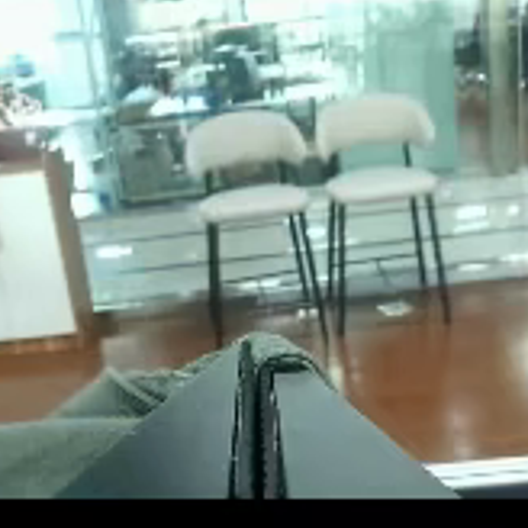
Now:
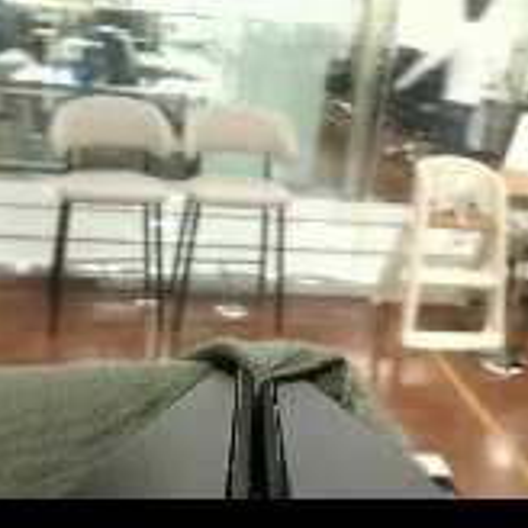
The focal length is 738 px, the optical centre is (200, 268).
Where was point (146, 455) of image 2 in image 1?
on the gripper
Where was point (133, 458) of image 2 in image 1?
on the gripper
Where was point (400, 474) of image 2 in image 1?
on the gripper
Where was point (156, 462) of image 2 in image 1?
on the gripper
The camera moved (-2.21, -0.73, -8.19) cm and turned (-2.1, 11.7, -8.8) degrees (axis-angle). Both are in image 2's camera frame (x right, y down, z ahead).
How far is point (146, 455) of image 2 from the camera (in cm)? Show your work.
Match in image 1: it moves with the camera, so can't triangulate
Estimated depth ≈ 11.4 cm
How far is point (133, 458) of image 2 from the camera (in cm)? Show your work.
Match in image 1: it moves with the camera, so can't triangulate
Estimated depth ≈ 11.2 cm
